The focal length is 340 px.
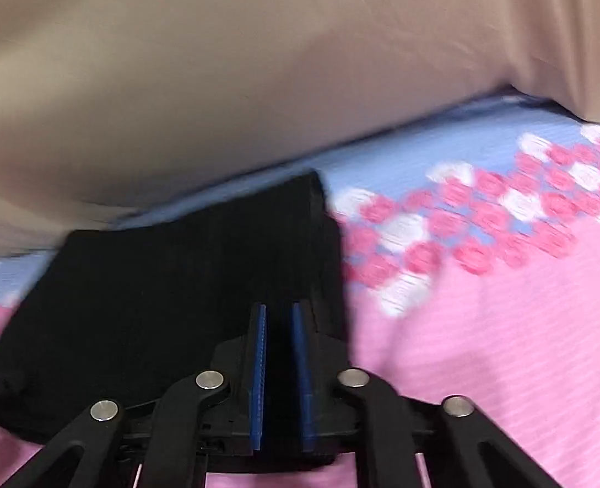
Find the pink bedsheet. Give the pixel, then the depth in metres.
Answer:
(523, 343), 0.160 metres

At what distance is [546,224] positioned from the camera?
0.213m

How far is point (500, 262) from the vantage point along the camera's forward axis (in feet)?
0.675

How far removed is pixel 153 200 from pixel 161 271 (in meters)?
0.170

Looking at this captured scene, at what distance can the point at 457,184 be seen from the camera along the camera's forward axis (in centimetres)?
26.9

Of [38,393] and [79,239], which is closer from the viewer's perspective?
[38,393]

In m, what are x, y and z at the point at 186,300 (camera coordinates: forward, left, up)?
(0.212, 0.074, -0.038)

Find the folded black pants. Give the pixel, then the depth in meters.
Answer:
[177, 276], 0.228 meters

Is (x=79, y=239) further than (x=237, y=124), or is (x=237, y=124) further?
(x=79, y=239)

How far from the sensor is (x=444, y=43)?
230 millimetres

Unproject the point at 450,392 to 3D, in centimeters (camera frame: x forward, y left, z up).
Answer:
(15.7, -8.1, -7.9)

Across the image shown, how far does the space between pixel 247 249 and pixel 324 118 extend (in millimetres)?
145

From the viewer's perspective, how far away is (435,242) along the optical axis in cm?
23.6

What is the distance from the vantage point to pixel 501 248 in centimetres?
21.2

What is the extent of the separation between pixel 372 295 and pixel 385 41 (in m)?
0.190

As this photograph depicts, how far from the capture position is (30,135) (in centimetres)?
23.3

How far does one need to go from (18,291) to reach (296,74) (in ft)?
1.600

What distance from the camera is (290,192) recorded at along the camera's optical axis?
0.818 feet

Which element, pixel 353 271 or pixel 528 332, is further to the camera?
pixel 353 271
